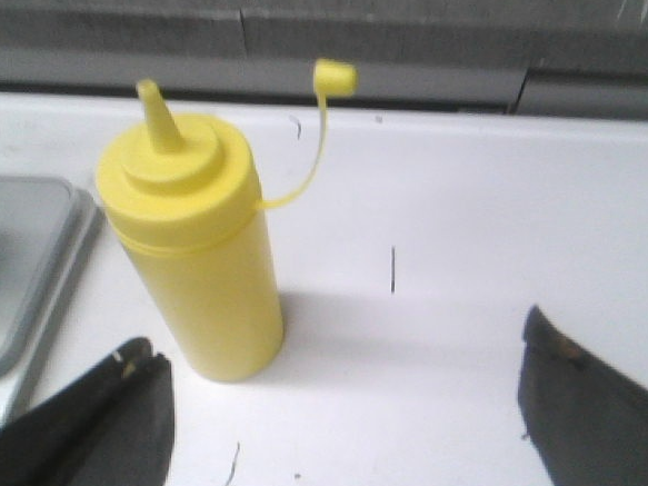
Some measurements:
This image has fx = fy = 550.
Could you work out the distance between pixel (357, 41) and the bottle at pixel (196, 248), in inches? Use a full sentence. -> Measured point to point, pixel (357, 41) and the bottle at pixel (196, 248) are 10.3 in apart.
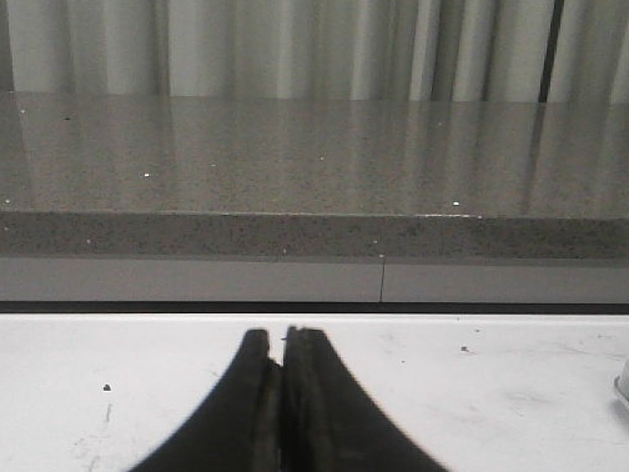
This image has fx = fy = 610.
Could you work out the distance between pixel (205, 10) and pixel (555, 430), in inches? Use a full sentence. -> Measured point to point, pixel (205, 10) and pixel (555, 430) are 35.0 in apart.
